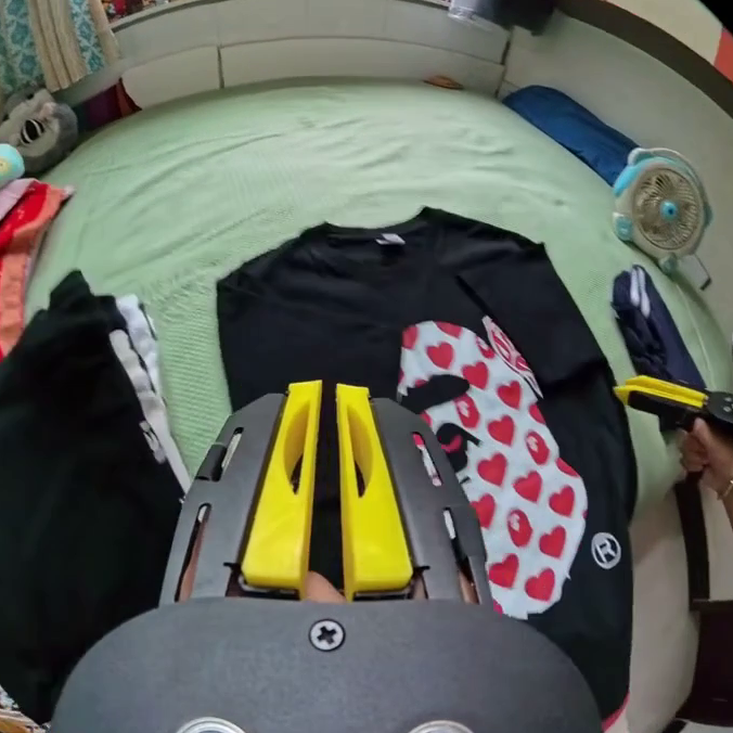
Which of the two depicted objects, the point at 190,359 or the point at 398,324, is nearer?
the point at 190,359

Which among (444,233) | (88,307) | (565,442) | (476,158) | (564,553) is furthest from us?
(476,158)

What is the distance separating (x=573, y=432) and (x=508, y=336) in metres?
0.161

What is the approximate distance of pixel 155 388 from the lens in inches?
9.78

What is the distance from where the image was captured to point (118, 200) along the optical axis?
1.597 ft

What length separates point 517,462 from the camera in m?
0.340

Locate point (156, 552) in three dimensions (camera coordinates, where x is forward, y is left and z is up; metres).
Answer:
(0.175, 0.165, -0.144)

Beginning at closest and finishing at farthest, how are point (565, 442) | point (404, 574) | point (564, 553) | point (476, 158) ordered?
1. point (404, 574)
2. point (564, 553)
3. point (565, 442)
4. point (476, 158)

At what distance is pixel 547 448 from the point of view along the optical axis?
353 mm

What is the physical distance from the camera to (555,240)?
21.73 inches

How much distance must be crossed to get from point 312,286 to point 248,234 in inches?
6.00

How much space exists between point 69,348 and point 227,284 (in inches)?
9.56

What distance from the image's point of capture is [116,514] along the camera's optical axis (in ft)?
0.551

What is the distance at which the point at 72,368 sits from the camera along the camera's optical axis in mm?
167

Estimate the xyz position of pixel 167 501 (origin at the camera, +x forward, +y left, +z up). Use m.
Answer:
(0.191, 0.156, -0.103)

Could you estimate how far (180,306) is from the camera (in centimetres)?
36.5

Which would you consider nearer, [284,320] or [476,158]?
[284,320]

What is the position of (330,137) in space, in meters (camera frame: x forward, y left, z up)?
(0.659, 0.076, 0.584)

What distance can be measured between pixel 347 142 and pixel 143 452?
78.1 centimetres

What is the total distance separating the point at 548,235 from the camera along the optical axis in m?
0.553

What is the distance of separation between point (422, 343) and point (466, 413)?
0.340 feet
